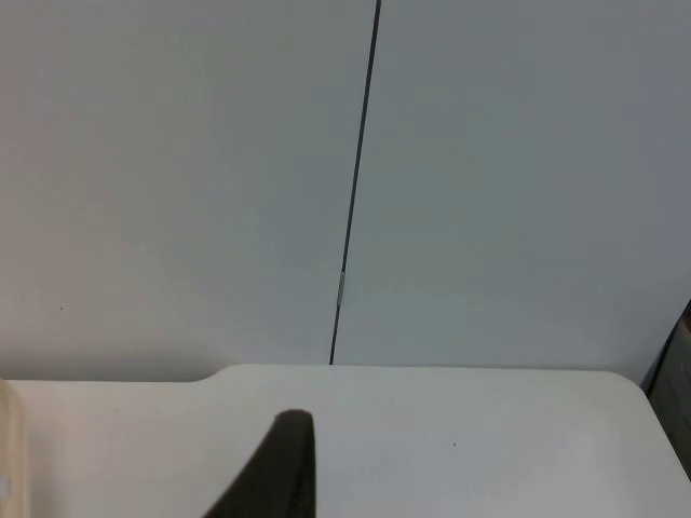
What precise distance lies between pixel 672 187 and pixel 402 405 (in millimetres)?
355

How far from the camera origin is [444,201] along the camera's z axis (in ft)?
2.079

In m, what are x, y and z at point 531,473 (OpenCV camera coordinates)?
(0.193, 0.202, 0.684)

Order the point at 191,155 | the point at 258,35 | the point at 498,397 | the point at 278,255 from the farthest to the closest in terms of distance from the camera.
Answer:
the point at 498,397, the point at 278,255, the point at 191,155, the point at 258,35

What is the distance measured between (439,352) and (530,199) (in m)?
0.223

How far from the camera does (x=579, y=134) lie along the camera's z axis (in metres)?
0.598

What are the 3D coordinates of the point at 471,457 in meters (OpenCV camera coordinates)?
(0.133, 0.188, 0.691)

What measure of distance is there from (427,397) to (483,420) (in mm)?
66

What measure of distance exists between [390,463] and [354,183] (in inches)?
11.32

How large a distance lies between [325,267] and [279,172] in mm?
121

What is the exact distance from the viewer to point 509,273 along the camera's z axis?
70.0cm

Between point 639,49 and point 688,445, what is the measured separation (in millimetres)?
562

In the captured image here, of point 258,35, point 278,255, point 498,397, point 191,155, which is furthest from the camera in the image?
point 498,397

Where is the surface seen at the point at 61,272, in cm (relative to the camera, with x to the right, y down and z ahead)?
(-28.1, -0.5, 65.9)

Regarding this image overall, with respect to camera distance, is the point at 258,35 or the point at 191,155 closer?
the point at 258,35

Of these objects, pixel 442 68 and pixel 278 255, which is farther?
pixel 278 255

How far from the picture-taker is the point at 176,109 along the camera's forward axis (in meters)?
0.556

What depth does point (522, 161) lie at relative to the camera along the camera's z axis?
24.08 inches

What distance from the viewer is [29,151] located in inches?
22.55

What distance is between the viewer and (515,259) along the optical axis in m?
0.689

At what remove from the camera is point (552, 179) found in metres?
0.627

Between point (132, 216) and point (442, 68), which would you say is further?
point (132, 216)

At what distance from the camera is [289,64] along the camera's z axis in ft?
1.762
